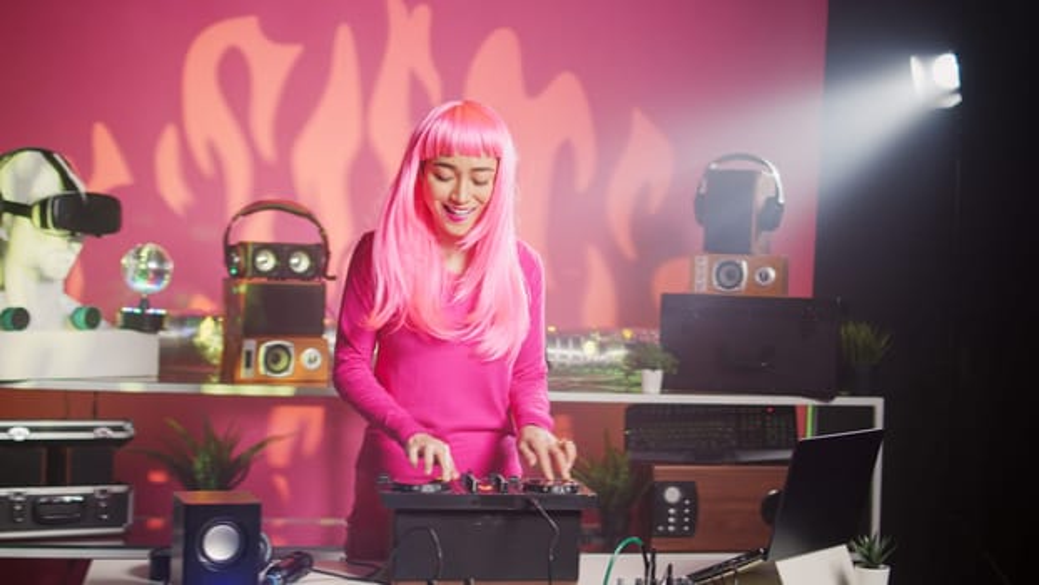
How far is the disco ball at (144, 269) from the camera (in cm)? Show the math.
Opposite edges: (121, 267), (174, 267)
Real size ≈ 16.2 cm
Apparent size = 174 - 121 = 53 px
Focal length ≈ 1350 px
Distance = focal length * real size / apparent size = 1350 * 16.2 / 53 = 412.6 cm
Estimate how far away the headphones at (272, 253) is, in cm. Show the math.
Opposite edges: (222, 239), (329, 239)
Real size ≈ 31.6 cm
Apparent size = 329 - 222 = 107 px
Distance = focal length * real size / apparent size = 1350 * 31.6 / 107 = 398.7 cm
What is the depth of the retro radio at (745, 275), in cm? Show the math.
Opposite edges: (691, 274), (788, 276)
Real size ≈ 31.4 cm
Apparent size = sqrt((788 - 691)^2 + (276 - 274)^2) = 97 px
Distance = focal length * real size / apparent size = 1350 * 31.4 / 97 = 437.0 cm
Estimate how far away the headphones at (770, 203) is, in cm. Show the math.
Opposite edges: (694, 197), (784, 197)
Real size ≈ 29.6 cm
Apparent size = 784 - 694 = 90 px
Distance = focal length * real size / apparent size = 1350 * 29.6 / 90 = 444.0 cm
